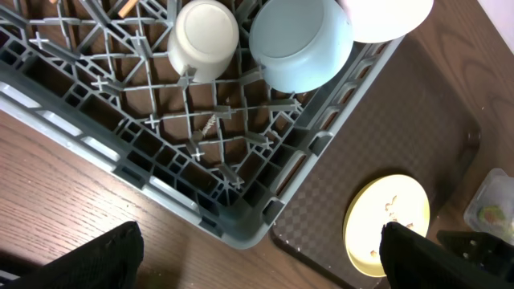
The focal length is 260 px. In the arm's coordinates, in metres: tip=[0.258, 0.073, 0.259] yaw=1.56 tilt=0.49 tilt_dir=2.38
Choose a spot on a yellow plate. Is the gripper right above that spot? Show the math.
Yellow plate: pixel (366, 217)
Where the gripper would land: (190, 151)
Offset right in the picture ~ 0.294 m
Offset up in the picture ~ -0.128 m
Picture right, in the arm's axes = (cos(yaw), sin(yaw)) = (cos(1.56), sin(1.56)) = (0.011, 1.000)
Picture up, in the arm's axes = (-sin(yaw), cos(yaw)) = (-1.000, 0.011)
Move = offset right * picture right + offset up * picture up = 0.294 * (0.011, 1.000) + (-0.128) * (-1.000, 0.011) = (0.131, 0.293) m
Goal = tip + move = (0.258, 0.073) + (0.131, 0.293) = (0.389, 0.366) m
Length of the move = sqrt(0.131**2 + 0.293**2) = 0.321 m
Lined up (within 0.02 m)? 0.321 >= 0.02, so no
